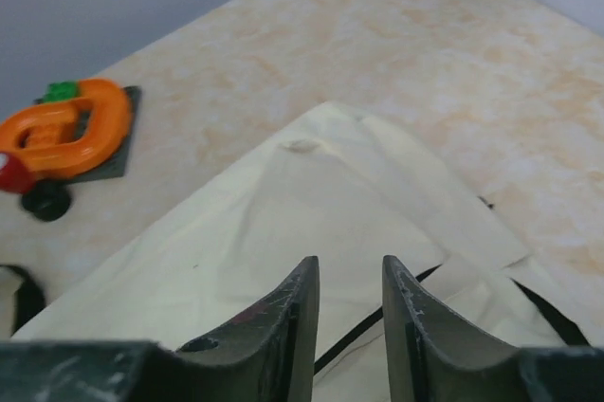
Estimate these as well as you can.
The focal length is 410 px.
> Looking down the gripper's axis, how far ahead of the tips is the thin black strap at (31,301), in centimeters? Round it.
~10 cm
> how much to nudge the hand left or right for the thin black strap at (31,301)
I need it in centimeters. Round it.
30 cm to the left
